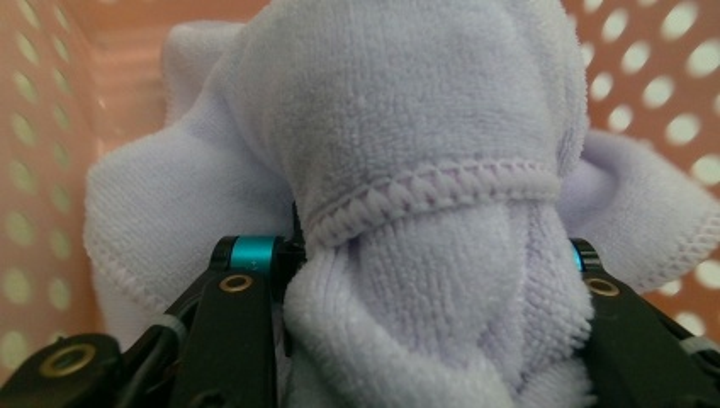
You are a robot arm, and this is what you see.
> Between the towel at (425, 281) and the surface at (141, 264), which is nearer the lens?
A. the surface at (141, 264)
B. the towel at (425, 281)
B.
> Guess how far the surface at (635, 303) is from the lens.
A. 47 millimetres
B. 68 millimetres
B.
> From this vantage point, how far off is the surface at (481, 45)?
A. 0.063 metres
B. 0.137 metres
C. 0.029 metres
A.
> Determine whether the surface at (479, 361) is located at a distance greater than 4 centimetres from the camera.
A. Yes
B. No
A.
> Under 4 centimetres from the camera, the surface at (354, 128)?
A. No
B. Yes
A.
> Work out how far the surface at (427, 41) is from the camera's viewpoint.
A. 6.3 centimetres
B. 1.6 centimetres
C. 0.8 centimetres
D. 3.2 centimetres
A.
